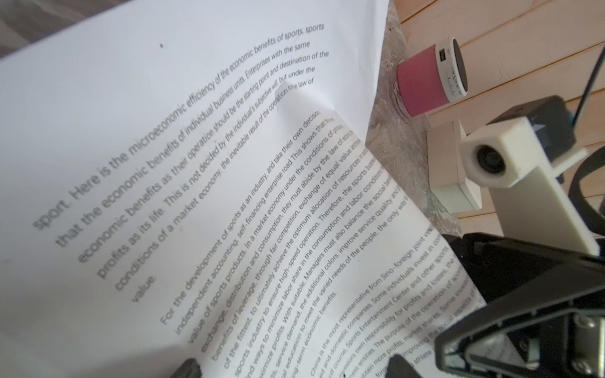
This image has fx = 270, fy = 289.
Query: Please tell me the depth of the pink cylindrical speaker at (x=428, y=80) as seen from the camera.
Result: Looks like 31.1 cm.
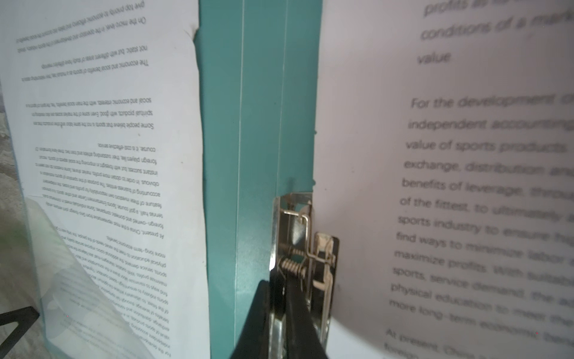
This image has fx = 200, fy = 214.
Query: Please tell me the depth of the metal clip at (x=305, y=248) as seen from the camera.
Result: Looks like 8.6 cm.
